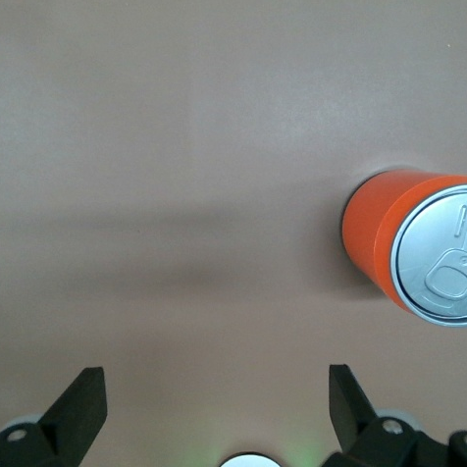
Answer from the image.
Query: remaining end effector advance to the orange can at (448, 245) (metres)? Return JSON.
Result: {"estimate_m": 0.268}
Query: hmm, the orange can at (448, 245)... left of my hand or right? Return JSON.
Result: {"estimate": "right"}
